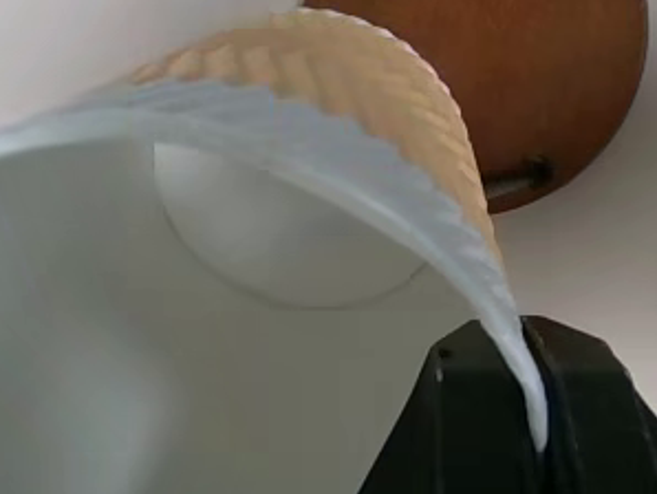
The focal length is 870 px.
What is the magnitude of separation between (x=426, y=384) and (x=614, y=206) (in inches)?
7.62

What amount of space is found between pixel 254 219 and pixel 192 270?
0.015 meters

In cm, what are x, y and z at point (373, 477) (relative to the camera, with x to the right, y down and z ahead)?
(0.4, 1.8, 6.6)

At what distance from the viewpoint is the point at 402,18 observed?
25.8cm

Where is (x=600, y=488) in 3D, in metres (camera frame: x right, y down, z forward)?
(0.020, 0.018, 0.062)

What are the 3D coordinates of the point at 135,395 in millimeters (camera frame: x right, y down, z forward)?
(-28, 22, 130)

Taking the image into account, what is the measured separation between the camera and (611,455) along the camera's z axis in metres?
0.064

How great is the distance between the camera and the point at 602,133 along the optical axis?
0.239 m

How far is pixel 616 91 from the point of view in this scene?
0.234 metres

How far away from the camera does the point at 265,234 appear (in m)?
0.167

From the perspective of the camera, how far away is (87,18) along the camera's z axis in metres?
0.307

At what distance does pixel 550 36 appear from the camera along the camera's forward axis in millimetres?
240

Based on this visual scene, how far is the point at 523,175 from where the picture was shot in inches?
9.75

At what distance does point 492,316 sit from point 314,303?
10.0 centimetres

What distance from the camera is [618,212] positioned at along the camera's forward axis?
24.9 cm
